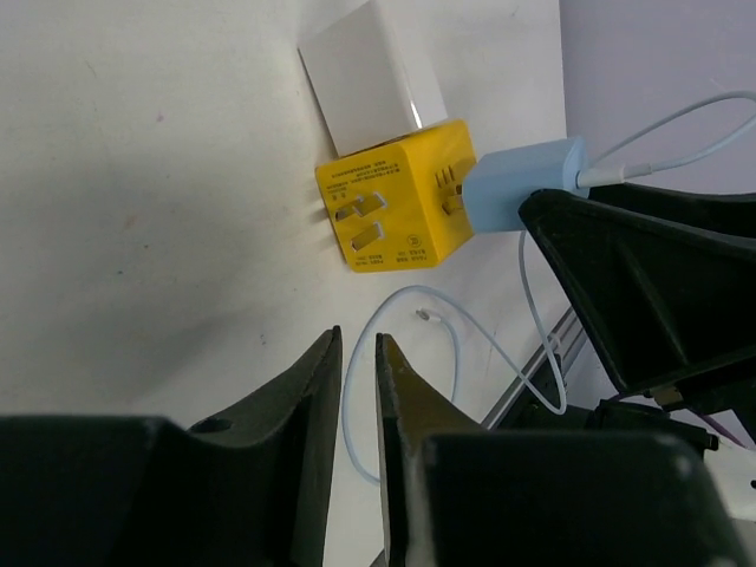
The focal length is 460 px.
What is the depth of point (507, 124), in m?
0.41
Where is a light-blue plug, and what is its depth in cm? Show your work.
Position in the image: (497, 186)
Edge pixels: (462, 199), (577, 178)
Size in pixels = √((577 - 462)² + (199 - 178)²) = 117 px
Actual size ≈ 4.6 cm
Distance from the camera = focal length · actual size / size in pixels = 460 · 4.6 / 117 = 18.1 cm
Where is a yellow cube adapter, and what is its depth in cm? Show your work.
Position in the image: (392, 195)
Edge pixels: (388, 143), (429, 266)
Size in pixels = √((429 - 388)² + (266 - 143)²) = 130 px
Actual size ≈ 5.9 cm
Distance from the camera = focal length · actual size / size in pixels = 460 · 5.9 / 130 = 20.9 cm
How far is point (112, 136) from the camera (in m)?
0.16
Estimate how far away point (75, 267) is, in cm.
15.6
